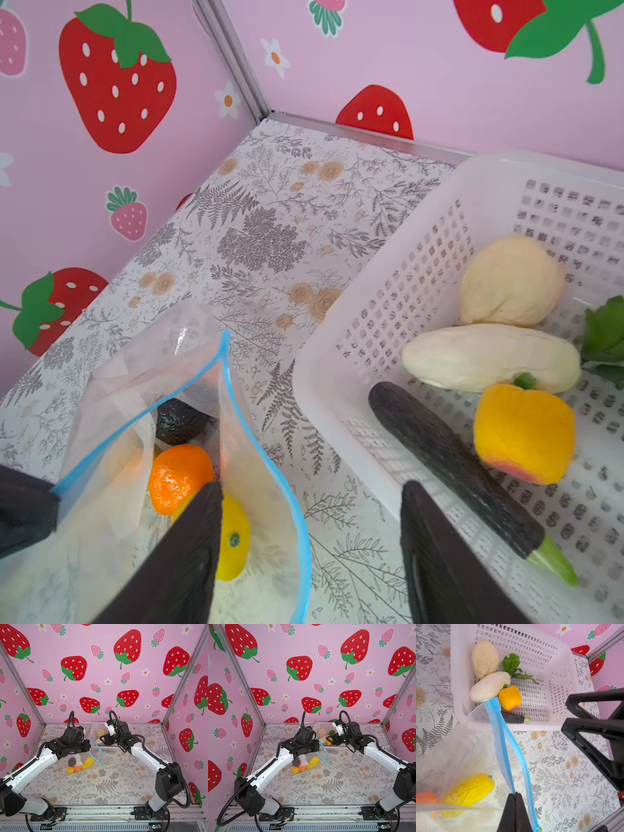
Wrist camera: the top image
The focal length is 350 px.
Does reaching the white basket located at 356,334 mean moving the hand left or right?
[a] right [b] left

[a]

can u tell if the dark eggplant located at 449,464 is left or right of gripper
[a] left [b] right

[b]

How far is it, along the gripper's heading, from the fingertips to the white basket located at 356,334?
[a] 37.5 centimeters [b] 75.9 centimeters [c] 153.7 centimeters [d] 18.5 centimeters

[d]

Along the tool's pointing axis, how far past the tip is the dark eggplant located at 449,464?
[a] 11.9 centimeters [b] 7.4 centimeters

[a]

